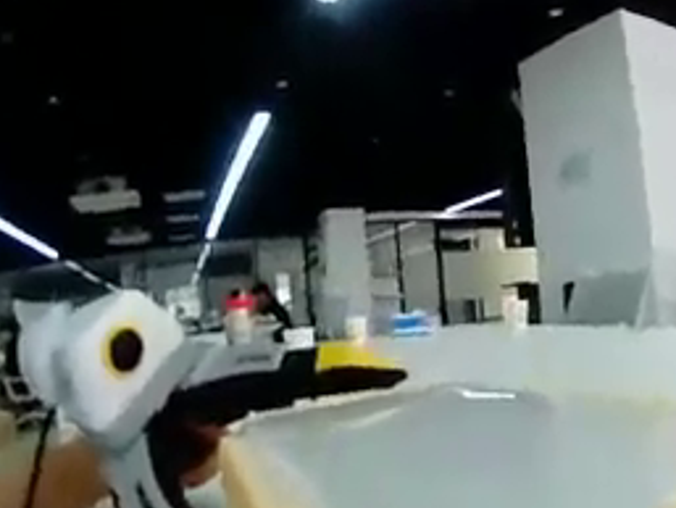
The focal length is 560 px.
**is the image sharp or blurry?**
Blurry, low detail

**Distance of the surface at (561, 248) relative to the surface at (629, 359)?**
2.64 m

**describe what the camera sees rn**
A large indoor room with a dark ceiling and strip lights, a pale surface with small items on it, a tall white block on the right, and a white device with a round yellow-and-black part on the left.

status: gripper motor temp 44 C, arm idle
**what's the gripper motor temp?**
44 C

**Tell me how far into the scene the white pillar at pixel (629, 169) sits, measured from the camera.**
2.75 m

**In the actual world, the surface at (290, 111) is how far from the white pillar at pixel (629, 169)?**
2.90 m

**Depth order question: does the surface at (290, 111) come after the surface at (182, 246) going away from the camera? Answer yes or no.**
no

